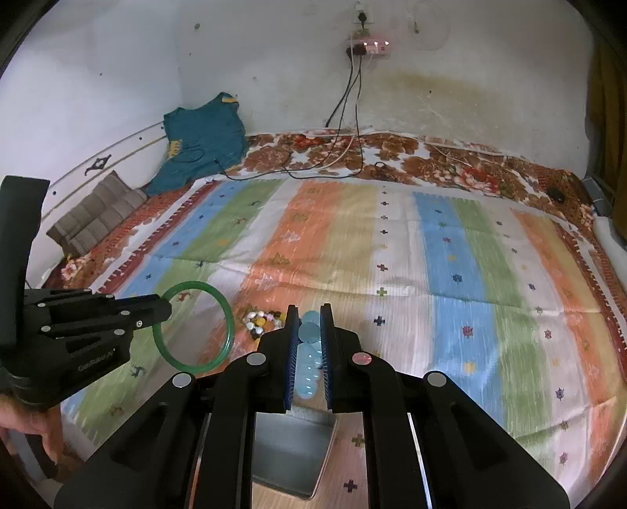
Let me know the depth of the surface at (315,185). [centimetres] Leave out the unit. 65.7
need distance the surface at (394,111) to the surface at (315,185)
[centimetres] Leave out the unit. 50.9
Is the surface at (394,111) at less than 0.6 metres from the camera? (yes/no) no
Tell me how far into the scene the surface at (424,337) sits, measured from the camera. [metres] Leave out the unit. 0.293
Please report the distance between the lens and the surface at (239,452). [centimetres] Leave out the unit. 4.0
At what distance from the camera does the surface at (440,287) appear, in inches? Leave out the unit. 14.1
